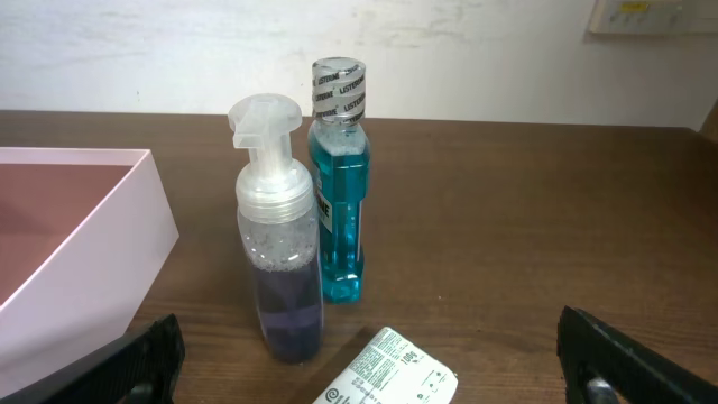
[request] Would moving the gripper leftward in the image take it from the foam pump bottle @ <275, 195> toward the white packet @ <393, 375>?
[reply] no
[request] Is this statement true or false: the white packet @ <393, 375> is not to the left of the foam pump bottle @ <275, 195>?
[reply] true
